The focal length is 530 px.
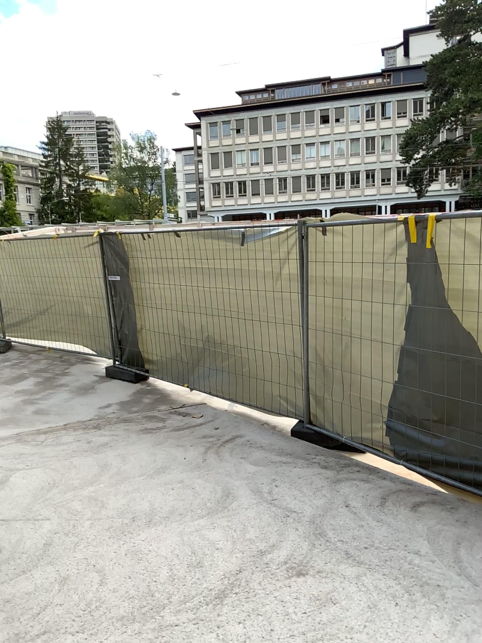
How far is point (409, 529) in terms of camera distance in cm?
297

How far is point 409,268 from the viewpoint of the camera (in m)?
3.75

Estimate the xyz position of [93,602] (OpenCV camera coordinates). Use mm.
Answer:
(-685, 1300, 2457)

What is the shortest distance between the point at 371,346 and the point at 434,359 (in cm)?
68

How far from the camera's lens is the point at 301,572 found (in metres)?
2.62

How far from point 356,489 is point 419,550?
79cm

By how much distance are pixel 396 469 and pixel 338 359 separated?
1.08 metres

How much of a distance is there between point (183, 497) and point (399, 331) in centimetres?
202

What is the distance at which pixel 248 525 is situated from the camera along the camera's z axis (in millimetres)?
3121

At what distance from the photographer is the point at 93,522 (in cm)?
326

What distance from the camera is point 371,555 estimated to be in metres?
2.74

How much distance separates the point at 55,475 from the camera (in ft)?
13.4

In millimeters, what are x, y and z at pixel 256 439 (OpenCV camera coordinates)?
(124, 1054, 4703)

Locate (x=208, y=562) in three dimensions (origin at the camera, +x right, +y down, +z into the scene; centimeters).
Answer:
(-17, 125, 274)

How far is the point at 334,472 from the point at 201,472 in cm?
98

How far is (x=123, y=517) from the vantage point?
3301 millimetres

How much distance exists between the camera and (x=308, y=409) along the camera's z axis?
491 cm
